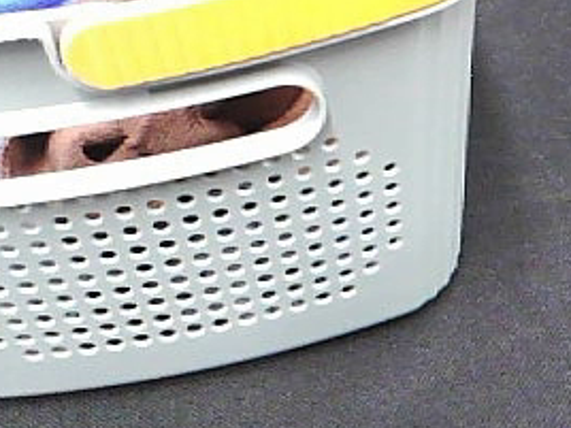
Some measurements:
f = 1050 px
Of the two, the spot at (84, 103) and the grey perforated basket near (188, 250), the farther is the grey perforated basket near (188, 250).
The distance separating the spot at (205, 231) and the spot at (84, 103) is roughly 73 mm.
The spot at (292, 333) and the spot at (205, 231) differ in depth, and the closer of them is the spot at (205, 231).
